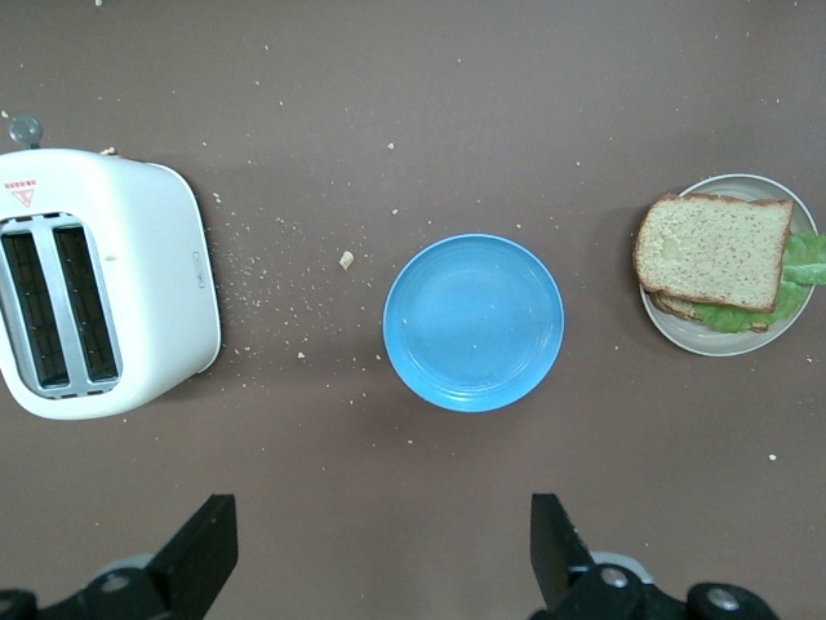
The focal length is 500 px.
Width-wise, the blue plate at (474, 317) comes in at 0.20 m.
